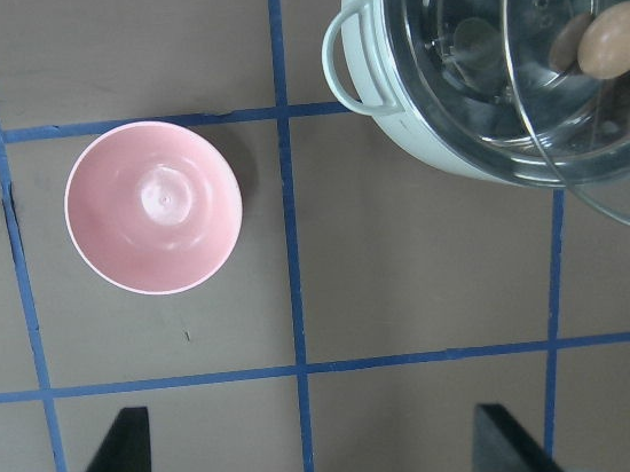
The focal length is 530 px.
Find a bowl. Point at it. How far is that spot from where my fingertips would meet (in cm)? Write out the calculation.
Where the fingertips would meet: pixel (307, 417), depth ≈ 16.0 cm
Bowl: pixel (155, 207), depth ≈ 45.0 cm
Ahead = object depth - fingertip depth = 45.0 - 16.0 = 29.0 cm
Right of the fingertips ≈ -10.8 cm
Down from the fingertips ≈ -7.3 cm
Distance = sqrt(ahead^2 + right^2 + down^2) = sqrt(29.0^2 + (-10.8)^2 + (-7.3)^2) = 31.8 cm
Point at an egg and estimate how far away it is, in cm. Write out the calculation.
Pixel: (605, 41)
Edge pixels: (604, 12), (604, 79)
Span in the image = 79 - 12 = 67 px
Actual span ≈ 4.8 cm
Depth = focal length * actual span / span in the image = 530 * 4.8 / 67 = 38.0 cm
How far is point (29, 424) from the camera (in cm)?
50.1
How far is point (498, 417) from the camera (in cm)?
13.4
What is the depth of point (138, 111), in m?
0.441
